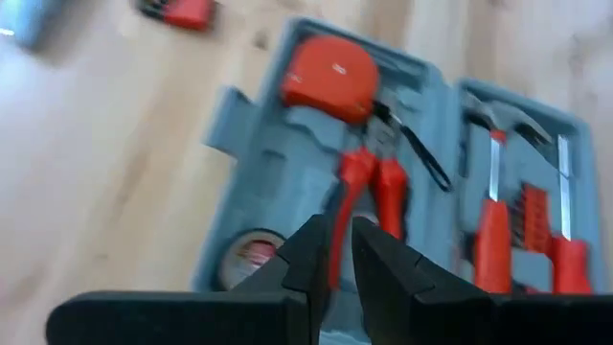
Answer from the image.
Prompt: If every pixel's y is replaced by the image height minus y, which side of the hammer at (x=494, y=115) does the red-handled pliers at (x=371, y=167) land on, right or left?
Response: left

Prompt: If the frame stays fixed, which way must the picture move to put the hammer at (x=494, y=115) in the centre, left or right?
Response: left

